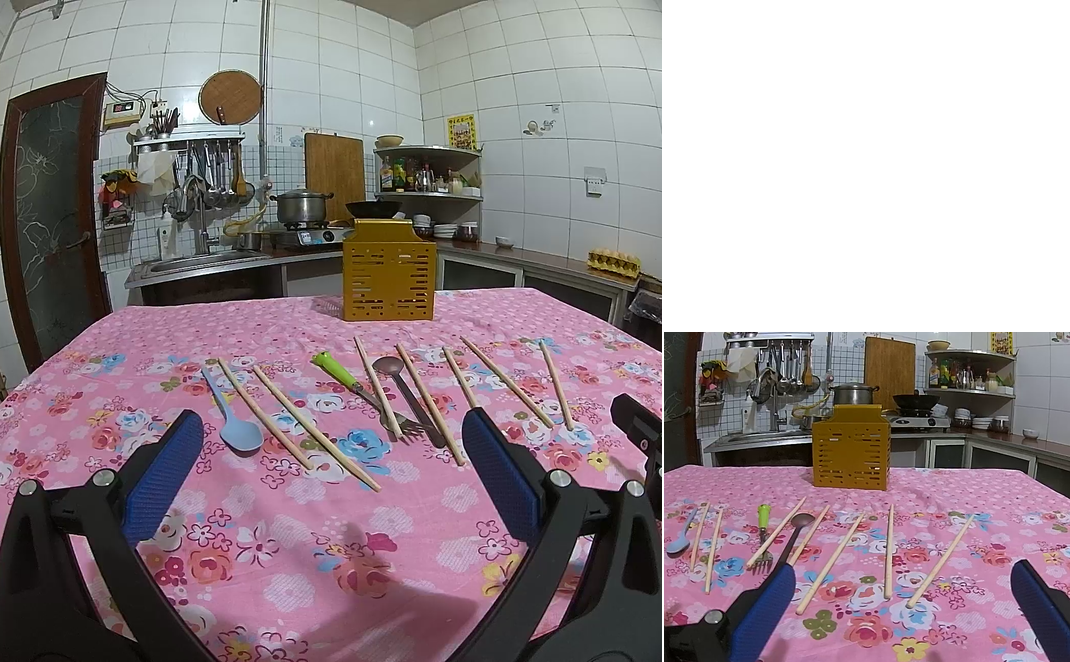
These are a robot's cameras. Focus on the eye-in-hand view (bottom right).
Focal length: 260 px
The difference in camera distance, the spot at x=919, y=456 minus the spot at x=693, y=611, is 136.4 cm.
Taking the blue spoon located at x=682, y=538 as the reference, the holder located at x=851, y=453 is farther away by 20.1 cm.
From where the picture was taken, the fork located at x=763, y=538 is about 32.1 cm away.
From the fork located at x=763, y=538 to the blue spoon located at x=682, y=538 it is 13.0 cm.
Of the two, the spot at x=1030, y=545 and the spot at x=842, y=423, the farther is the spot at x=842, y=423.
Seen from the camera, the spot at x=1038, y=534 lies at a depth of 30.9 cm.
